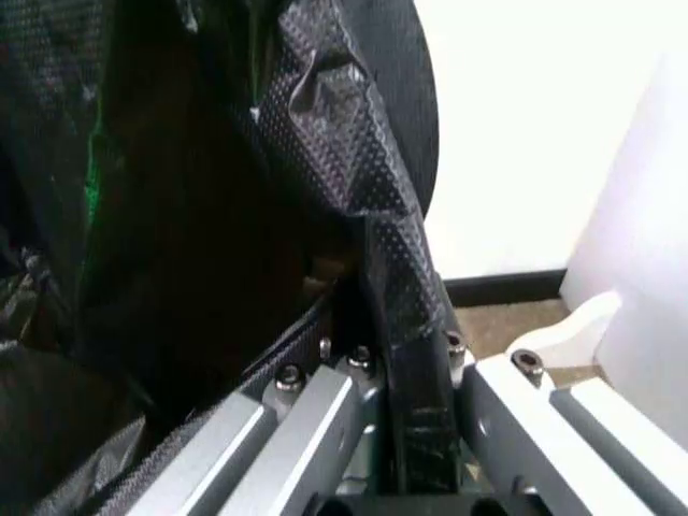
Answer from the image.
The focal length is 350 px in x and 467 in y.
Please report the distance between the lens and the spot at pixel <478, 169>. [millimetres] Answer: Around 507 mm.
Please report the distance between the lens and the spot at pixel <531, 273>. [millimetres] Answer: Around 628 mm.
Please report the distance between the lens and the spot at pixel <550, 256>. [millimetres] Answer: Around 609 mm.
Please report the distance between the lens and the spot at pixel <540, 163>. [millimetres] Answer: Around 511 mm.
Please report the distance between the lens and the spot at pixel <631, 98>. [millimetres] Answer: Around 471 mm.
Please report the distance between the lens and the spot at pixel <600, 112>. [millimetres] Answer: Around 477 mm.
